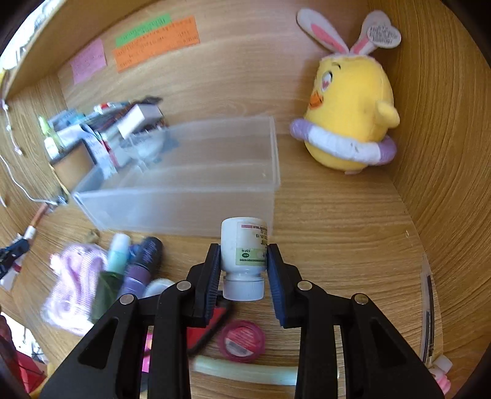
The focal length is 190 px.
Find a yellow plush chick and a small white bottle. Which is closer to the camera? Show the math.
Yellow plush chick: pixel (350, 114), depth ≈ 17.3 cm
Small white bottle: pixel (244, 236), depth ≈ 10.7 cm
Comparison: 10.7 < 17.3
Closer: small white bottle
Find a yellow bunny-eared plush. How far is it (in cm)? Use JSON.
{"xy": [352, 98], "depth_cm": 16.5}
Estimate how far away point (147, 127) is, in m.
0.337
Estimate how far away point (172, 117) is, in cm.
36.5
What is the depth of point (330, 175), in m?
0.256
